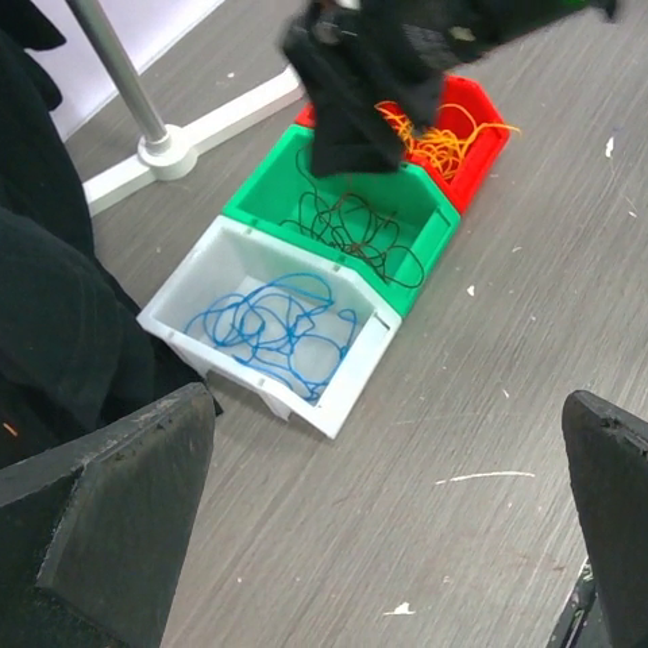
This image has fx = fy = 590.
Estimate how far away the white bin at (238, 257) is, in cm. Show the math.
Real size ≈ 18.5 cm
Edges: (177, 269), (372, 373)
Size in the image = √((372 − 177)² + (373 − 269)²) = 221 px
Depth = focal length × real size / size in the image = 590 × 18.5 / 221 = 49.4 cm
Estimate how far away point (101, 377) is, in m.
0.265
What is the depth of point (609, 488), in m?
0.116
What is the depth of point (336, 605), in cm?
43.3
